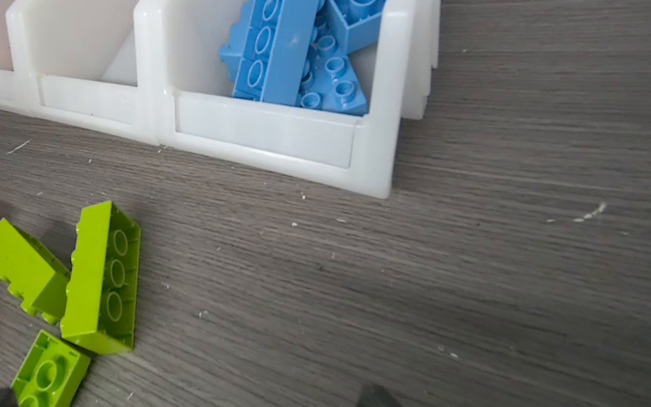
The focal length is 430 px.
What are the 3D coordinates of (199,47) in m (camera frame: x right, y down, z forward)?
(-0.066, -0.078, 0.218)

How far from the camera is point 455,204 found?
0.681 feet

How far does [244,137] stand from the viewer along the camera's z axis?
0.199 metres

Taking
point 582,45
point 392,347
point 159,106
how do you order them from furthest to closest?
1. point 582,45
2. point 159,106
3. point 392,347

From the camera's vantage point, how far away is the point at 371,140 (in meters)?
0.176

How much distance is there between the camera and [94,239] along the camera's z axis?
19.4 cm

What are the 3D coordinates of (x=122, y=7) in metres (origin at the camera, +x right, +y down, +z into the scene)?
(-0.156, -0.145, 0.302)

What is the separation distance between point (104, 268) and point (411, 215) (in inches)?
5.52

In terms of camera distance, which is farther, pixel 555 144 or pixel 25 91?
pixel 25 91

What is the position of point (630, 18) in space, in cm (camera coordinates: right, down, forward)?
(12.8, -7.8, 23.5)

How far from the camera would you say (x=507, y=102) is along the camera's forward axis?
226 mm

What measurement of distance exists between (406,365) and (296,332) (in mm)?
42

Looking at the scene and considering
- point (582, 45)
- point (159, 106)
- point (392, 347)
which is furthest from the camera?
point (582, 45)

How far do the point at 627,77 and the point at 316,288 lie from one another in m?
0.153

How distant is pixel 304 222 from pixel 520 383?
94mm

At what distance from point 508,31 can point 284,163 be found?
133 millimetres

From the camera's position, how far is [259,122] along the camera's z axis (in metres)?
0.194

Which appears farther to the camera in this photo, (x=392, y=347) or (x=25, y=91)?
(x=25, y=91)

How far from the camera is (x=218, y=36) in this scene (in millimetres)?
232

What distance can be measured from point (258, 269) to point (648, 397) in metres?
0.131

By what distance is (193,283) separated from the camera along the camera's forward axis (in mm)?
210

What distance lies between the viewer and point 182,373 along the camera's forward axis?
191mm
